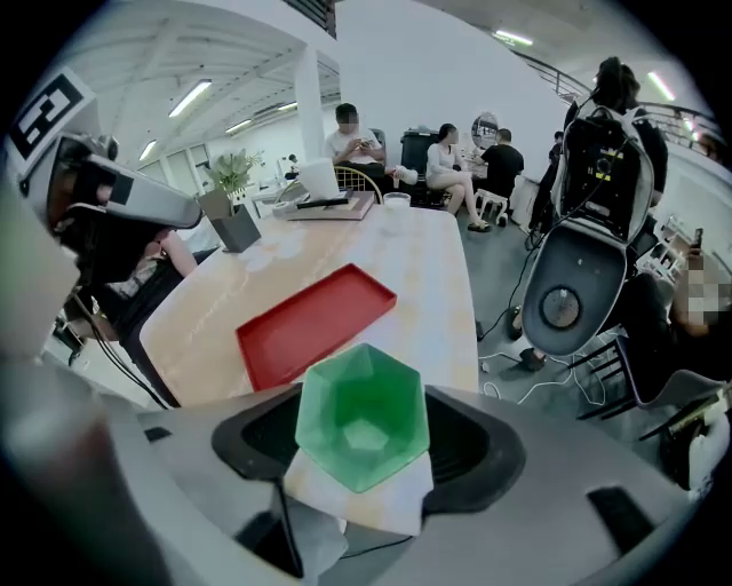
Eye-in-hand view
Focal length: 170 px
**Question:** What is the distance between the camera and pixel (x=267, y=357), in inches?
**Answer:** 7

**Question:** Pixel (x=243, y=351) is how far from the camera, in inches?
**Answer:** 7

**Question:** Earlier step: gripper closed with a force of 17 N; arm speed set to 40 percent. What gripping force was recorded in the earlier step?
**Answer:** 17 N

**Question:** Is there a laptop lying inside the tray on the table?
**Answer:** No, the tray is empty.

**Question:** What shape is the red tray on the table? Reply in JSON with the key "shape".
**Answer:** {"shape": "rectangle"}

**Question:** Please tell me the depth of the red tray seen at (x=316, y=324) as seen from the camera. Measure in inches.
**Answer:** 8

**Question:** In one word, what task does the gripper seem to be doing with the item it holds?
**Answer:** Placing

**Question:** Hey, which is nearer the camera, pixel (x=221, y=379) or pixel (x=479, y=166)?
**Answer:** pixel (x=221, y=379)

